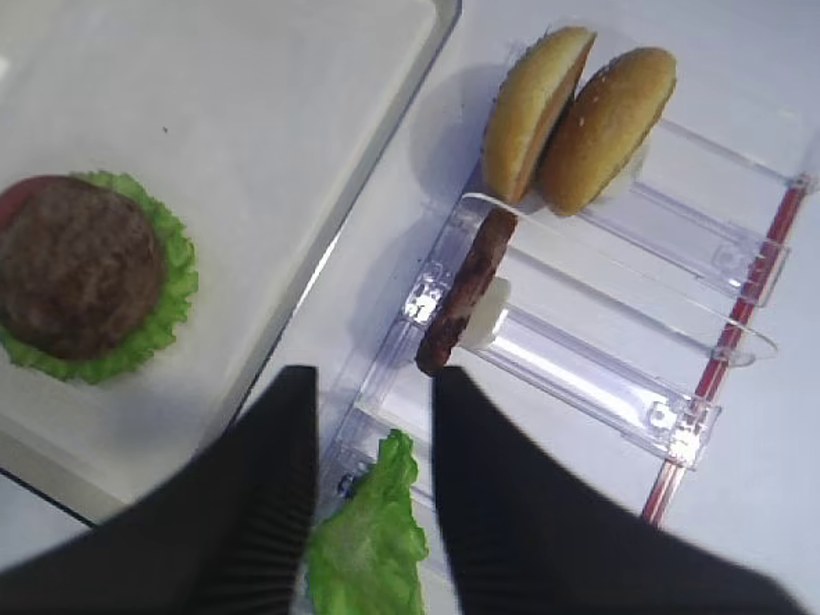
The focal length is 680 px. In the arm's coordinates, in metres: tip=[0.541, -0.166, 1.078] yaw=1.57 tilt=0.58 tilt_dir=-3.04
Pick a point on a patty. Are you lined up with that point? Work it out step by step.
Patty: pixel (75, 268)
Going straight down, the gripper lands at: (405, 396)
Gap right in the image ≈ -0.171 m
Gap up in the image ≈ 0.065 m
Image right, in the arm's axes = (cos(yaw), sin(yaw)) = (cos(1.57), sin(1.57)) = (0.001, 1.000)
Image up, in the arm's axes = (-sin(yaw), cos(yaw)) = (-1.000, 0.001)
Move = gap right * image right + gap up * image up = -0.171 * (0.001, 1.000) + 0.065 * (-1.000, 0.001) = (-0.065, -0.171) m
Target = tip + move = (0.541, -0.166) + (-0.065, -0.171) = (0.476, -0.337) m
Length of the move = sqrt((-0.065)^2 + (-0.171)^2) = 0.183 m
Lined up (within 0.02 m)? 0.183 >= 0.02, so no
